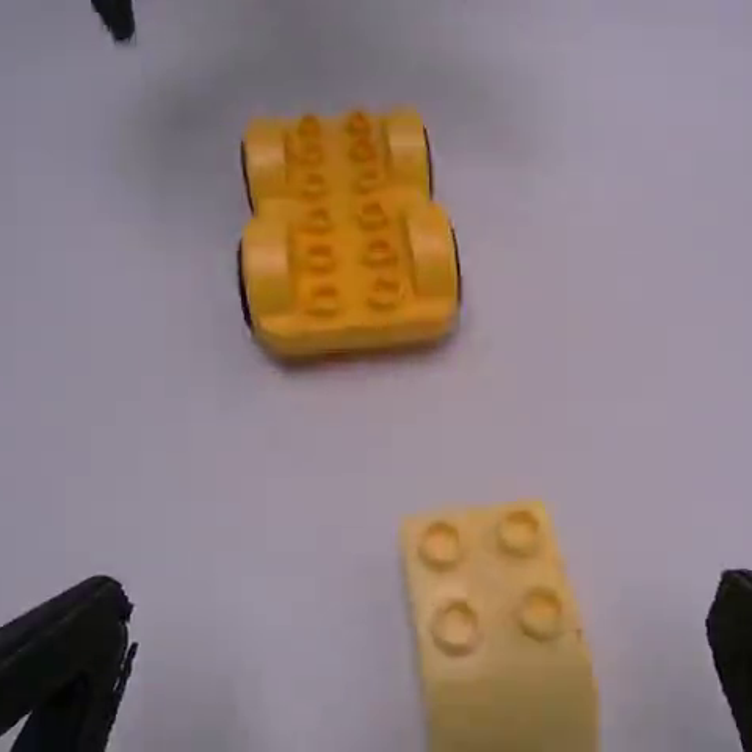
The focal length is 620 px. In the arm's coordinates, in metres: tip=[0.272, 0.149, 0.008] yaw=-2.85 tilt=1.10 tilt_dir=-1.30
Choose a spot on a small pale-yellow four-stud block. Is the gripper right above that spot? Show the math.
Small pale-yellow four-stud block: pixel (511, 690)
Going straight down, the gripper lands at: (419, 646)
Offset right in the image: about 0.016 m
Offset up in the image: about -0.008 m
Image right, in the arm's axes = (cos(yaw), sin(yaw)) = (cos(-2.85), sin(-2.85)) = (-0.958, -0.287)
Image up, in the arm's axes = (-sin(yaw), cos(yaw)) = (0.287, -0.958)
Move = offset right * image right + offset up * image up = 0.016 * (-0.958, -0.287) + (-0.008) * (0.287, -0.958) = (-0.018, 0.003) m
Target = tip + move = (0.272, 0.149) + (-0.018, 0.003) = (0.254, 0.152) m
Distance to move = sqrt((-0.018)^2 + 0.003^2) = 0.018 m
Lined up (within 0.02 m)? 0.018 < 0.02, so yes
